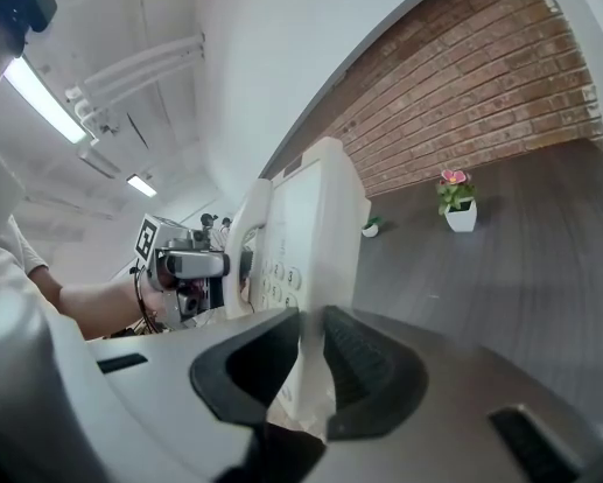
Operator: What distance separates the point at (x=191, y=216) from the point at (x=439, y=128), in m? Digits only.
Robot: 5.07
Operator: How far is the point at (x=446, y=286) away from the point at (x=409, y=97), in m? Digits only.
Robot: 0.77
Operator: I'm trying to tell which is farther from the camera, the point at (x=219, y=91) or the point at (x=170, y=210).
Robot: point at (x=170, y=210)
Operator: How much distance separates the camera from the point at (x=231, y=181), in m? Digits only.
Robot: 2.90
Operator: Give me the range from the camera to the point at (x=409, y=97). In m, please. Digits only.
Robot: 0.53
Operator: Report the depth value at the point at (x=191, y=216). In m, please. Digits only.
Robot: 4.22
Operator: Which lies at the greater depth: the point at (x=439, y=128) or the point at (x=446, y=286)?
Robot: point at (x=439, y=128)
